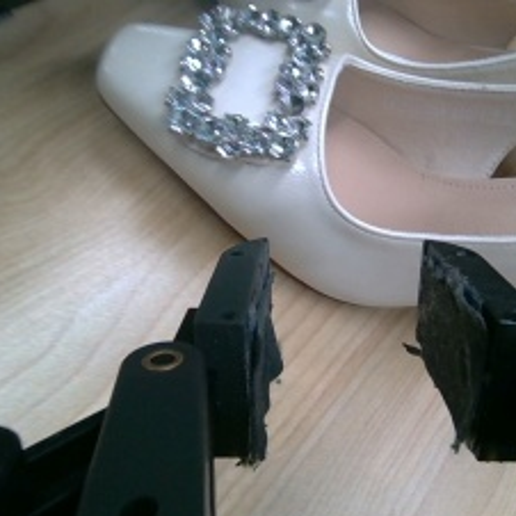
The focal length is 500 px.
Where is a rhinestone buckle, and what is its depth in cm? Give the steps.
Location: (227, 135)
Endpoints: (181, 66), (313, 101)
Span in pixels = sqrt((313 - 181)^2 + (101 - 66)^2) = 137 px
Actual span: about 3.9 cm
Distance from the camera = focal length * actual span / span in pixels = 500 * 3.9 / 137 = 14.2 cm
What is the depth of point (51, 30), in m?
0.173
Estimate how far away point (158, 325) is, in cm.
15.1
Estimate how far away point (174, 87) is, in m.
0.142
